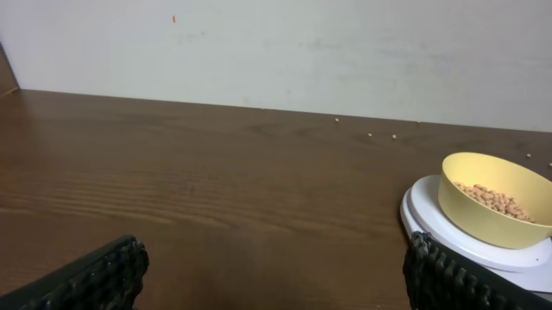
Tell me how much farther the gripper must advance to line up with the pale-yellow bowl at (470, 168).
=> About 228 millimetres, forward only.
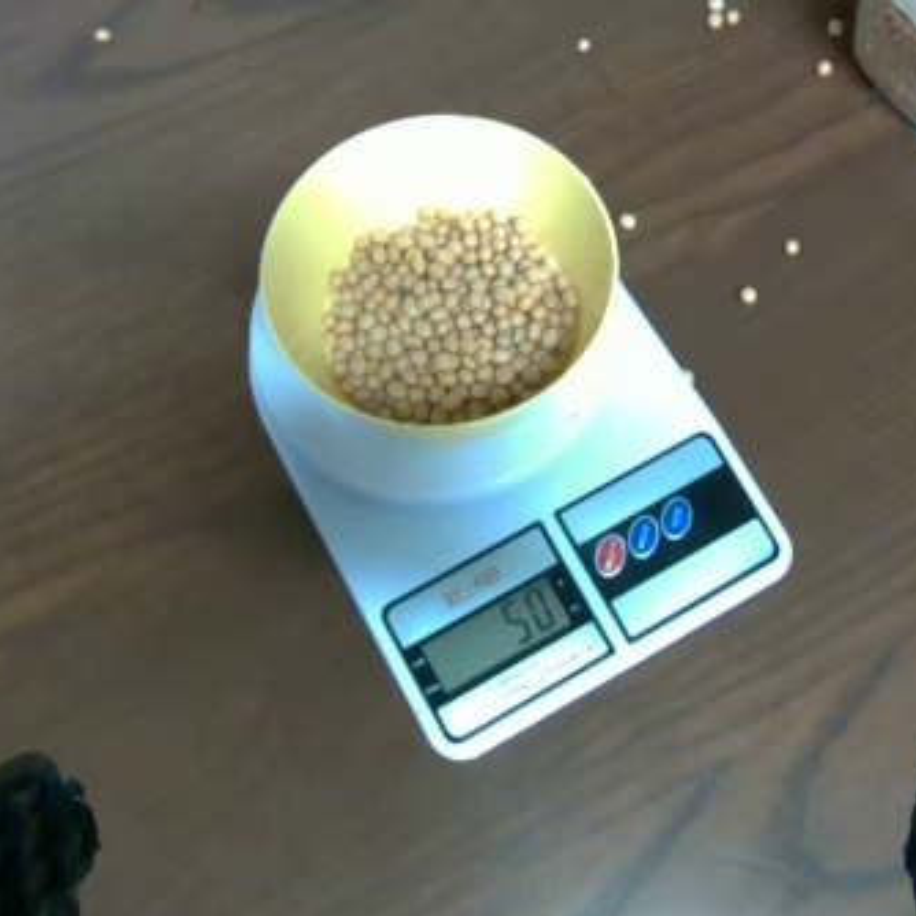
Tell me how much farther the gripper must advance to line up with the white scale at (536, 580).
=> About 209 millimetres, forward only.
